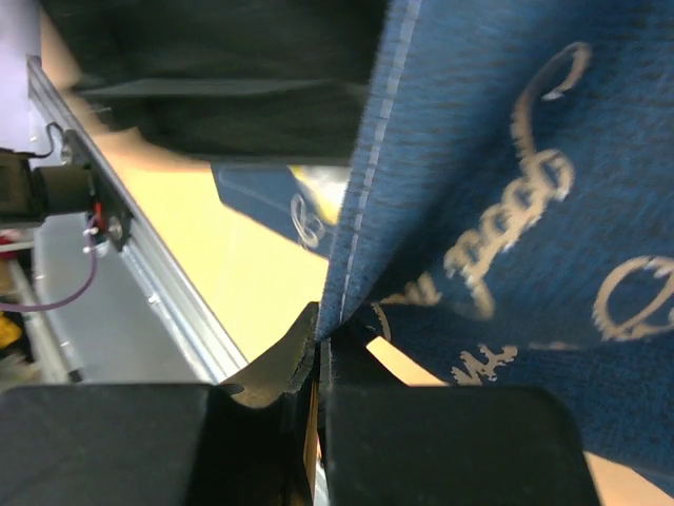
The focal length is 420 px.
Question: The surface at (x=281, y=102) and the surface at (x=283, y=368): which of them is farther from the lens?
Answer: The surface at (x=281, y=102), it's more distant.

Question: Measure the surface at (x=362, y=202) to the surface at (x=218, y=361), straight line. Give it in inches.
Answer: Roughly 13.8in in a straight line.

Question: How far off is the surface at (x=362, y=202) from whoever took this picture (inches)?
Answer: Estimated at 4.2in.

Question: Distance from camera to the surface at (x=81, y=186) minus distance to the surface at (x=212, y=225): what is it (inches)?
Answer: I'd say 6.0in.

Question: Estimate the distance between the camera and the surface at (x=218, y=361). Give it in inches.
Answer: Somewhere near 16.2in.

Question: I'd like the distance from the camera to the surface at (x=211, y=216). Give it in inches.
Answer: The depth is 14.5in.

